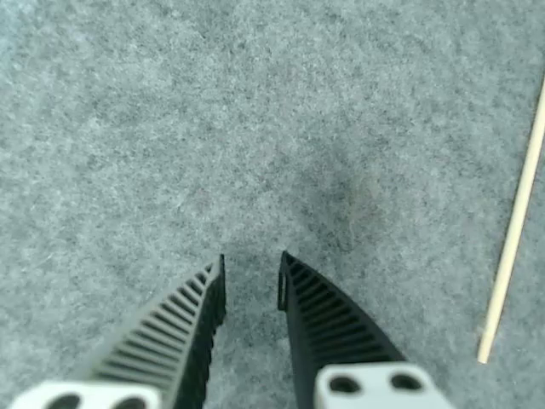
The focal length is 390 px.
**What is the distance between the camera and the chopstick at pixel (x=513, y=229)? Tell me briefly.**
0.165 m, roughly.

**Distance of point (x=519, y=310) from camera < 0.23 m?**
Yes

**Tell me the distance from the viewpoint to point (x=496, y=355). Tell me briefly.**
About 0.163 m from the camera.

